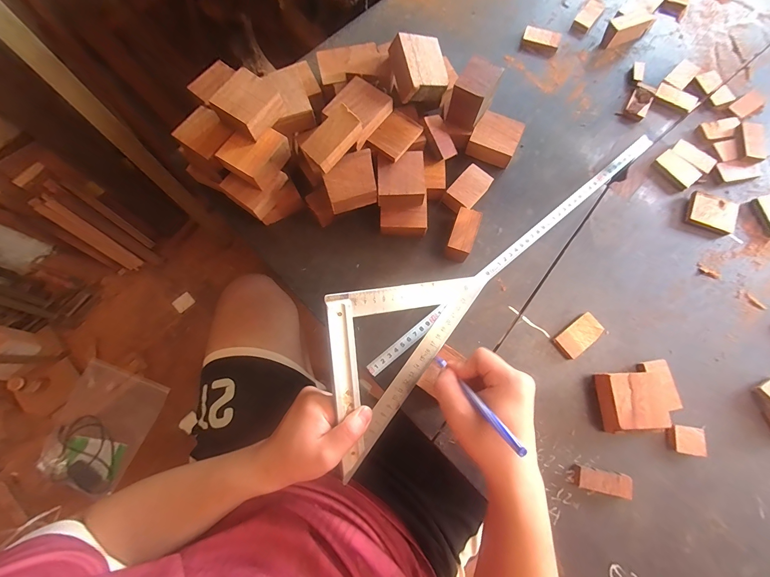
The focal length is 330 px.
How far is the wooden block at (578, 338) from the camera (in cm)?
38.7
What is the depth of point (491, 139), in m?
0.431
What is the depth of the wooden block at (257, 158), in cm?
37.5
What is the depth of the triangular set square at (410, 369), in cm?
33.4
